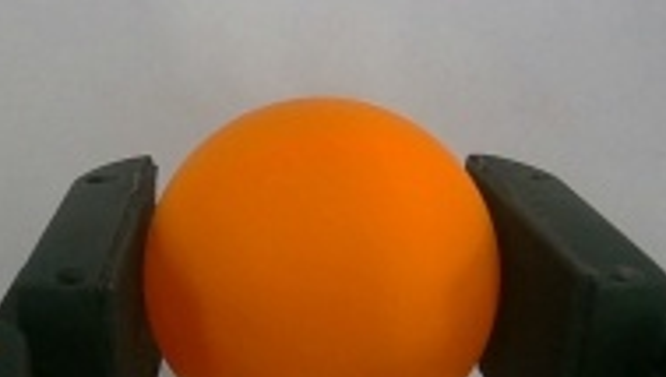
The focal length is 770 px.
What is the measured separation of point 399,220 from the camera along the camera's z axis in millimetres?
89

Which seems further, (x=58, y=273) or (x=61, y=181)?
(x=61, y=181)

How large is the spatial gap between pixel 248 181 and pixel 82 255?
21 millimetres

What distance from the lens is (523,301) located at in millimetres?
91

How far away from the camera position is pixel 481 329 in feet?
0.30

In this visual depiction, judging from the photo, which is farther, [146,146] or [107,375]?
[146,146]

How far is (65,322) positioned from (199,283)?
1.8 centimetres

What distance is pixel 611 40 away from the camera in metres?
0.15

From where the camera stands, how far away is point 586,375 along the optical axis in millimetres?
79

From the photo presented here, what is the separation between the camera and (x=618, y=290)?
7.7cm

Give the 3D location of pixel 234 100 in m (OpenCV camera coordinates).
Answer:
(-0.019, -0.017, 0.148)

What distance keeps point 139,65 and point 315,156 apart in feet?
0.23

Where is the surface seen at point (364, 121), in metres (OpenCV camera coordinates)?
(0.004, -0.008, 0.096)

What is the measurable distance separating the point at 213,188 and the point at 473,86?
7.4 centimetres

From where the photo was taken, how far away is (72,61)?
5.78 inches

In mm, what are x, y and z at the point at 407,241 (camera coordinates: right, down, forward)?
(8, 6, 88)

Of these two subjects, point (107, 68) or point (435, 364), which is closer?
point (435, 364)

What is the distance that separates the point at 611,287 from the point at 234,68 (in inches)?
3.59

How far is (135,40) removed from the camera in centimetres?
14.8

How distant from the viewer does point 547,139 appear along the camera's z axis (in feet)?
0.49

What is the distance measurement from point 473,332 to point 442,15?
78mm
